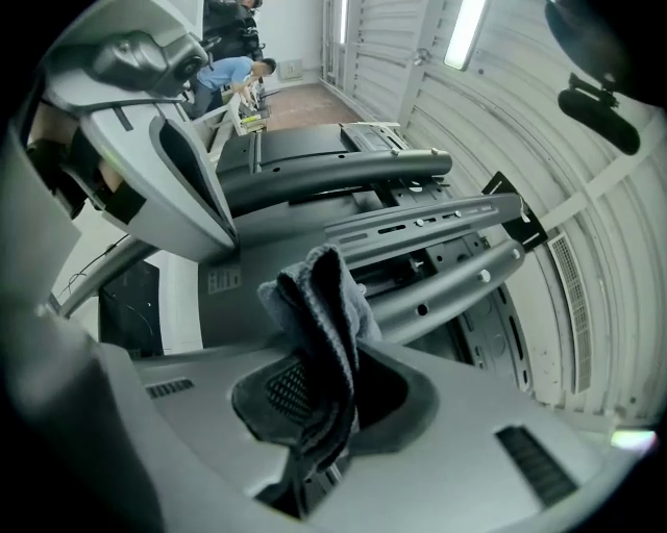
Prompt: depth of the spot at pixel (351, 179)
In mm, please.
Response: 209 mm from the camera.

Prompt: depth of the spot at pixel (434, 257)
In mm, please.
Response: 197 mm from the camera.

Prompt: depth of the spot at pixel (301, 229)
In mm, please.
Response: 261 mm from the camera.

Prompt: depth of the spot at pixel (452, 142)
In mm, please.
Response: 1248 mm from the camera.

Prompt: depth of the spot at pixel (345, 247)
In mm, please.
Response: 195 mm from the camera.

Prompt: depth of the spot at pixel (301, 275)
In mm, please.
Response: 79 mm from the camera.

